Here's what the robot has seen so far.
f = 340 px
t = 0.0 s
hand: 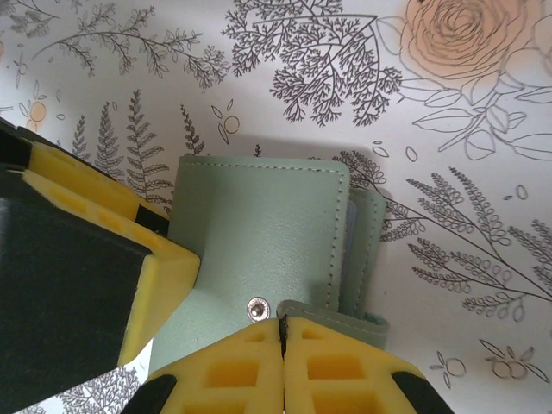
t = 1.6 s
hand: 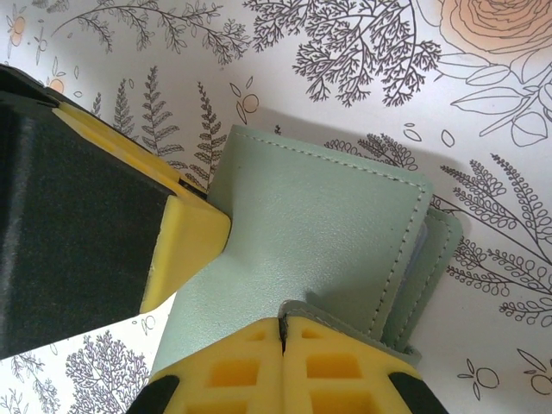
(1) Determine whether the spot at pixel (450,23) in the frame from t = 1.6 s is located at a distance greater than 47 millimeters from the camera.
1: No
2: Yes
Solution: 2: Yes
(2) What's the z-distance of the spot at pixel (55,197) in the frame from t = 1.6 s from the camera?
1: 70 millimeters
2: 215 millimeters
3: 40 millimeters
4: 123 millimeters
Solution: 1: 70 millimeters
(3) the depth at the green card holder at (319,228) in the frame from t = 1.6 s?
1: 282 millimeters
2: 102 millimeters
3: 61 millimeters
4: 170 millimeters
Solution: 2: 102 millimeters
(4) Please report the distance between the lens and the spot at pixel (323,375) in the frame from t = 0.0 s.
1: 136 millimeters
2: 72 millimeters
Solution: 2: 72 millimeters
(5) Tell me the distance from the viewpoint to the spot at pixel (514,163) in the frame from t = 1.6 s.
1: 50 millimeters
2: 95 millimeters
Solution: 2: 95 millimeters
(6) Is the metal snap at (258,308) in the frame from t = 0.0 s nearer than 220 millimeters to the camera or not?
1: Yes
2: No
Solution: 1: Yes
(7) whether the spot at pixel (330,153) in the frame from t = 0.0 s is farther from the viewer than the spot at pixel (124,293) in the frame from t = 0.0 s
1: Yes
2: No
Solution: 1: Yes
